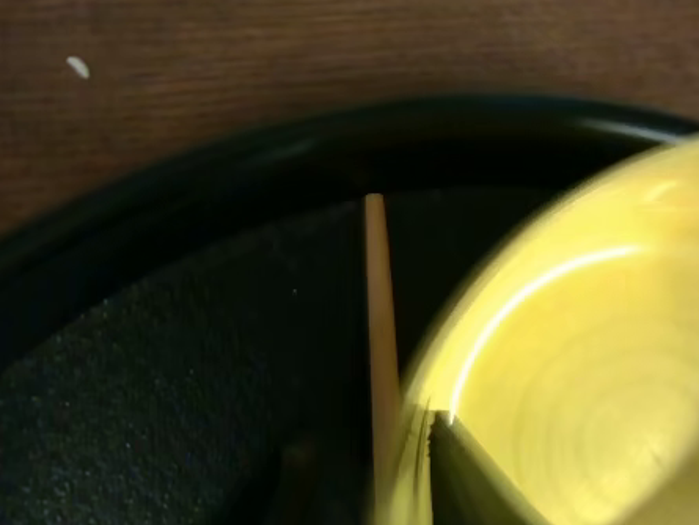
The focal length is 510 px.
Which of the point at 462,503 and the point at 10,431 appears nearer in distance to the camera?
the point at 462,503

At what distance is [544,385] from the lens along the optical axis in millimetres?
108

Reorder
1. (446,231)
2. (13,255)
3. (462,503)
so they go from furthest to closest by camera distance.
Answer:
(446,231), (13,255), (462,503)

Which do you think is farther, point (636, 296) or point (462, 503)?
point (636, 296)

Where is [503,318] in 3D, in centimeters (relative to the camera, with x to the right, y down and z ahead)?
(3.3, 1.2, 10.7)

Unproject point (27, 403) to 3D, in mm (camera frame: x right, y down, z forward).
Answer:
(-69, 30, 112)

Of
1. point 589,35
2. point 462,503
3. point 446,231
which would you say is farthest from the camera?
point 589,35

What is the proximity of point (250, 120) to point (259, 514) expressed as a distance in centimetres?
9.5

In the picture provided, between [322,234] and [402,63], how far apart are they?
0.173 feet

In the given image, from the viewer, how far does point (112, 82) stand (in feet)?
0.414

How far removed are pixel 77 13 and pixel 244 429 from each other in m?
0.109

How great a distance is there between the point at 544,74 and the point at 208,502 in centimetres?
13.9

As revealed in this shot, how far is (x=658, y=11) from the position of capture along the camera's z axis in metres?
0.147

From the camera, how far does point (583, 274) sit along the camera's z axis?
10.9 centimetres

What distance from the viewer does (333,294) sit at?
0.122 meters

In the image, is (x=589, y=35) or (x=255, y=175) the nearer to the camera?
(x=255, y=175)

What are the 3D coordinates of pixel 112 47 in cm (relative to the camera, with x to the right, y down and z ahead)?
(-5.8, -5.3, 12.7)

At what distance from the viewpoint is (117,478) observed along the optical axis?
11.3 centimetres

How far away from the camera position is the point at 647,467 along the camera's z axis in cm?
10.9

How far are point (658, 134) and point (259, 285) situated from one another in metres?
0.098

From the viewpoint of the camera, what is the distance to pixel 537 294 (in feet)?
0.355

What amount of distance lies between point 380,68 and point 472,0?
0.034 meters

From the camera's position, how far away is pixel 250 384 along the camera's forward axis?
0.386 ft
